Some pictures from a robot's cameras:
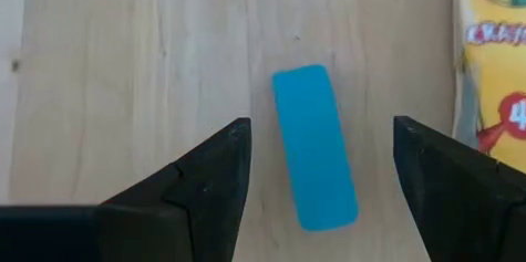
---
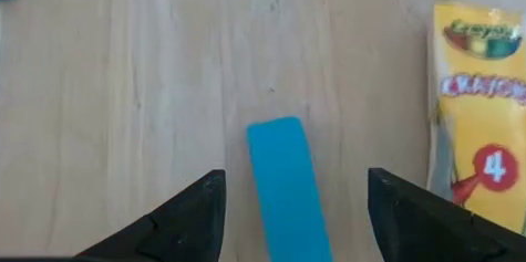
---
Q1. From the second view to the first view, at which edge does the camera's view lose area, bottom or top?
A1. top

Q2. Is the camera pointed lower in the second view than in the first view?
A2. no

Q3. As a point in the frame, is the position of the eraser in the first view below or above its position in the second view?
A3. above

